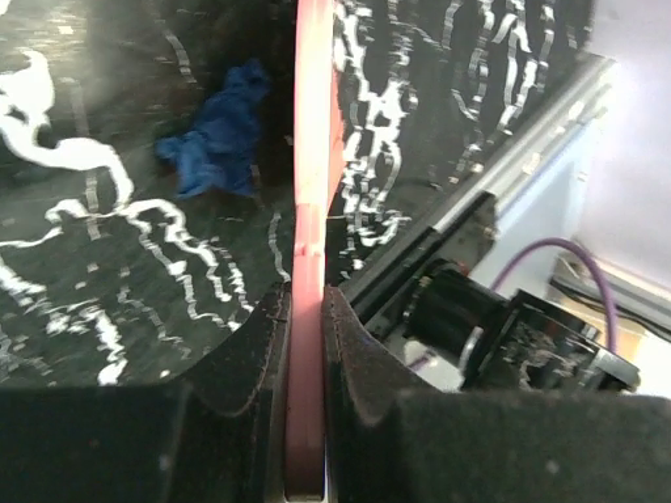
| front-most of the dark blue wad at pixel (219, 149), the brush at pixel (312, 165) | The brush. |
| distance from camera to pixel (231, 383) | 8 cm. |
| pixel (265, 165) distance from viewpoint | 24 cm. |
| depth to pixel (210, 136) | 19 cm. |
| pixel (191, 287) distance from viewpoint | 24 cm. |
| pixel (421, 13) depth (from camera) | 27 cm. |
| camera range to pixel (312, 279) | 13 cm. |
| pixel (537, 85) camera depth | 41 cm. |
